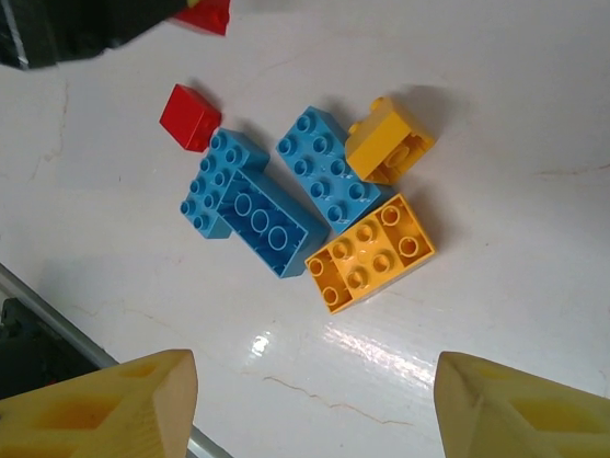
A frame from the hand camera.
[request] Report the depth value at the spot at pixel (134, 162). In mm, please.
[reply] Approximately 350 mm.
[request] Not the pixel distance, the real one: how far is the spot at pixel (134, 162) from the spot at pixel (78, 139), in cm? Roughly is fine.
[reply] Approximately 10 cm.
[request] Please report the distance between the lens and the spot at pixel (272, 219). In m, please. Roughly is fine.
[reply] Approximately 0.24 m.
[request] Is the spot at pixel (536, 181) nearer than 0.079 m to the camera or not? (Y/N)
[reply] N.
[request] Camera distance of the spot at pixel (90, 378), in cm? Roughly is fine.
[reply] Approximately 8 cm.
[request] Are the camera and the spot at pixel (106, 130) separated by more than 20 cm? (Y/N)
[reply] Y.
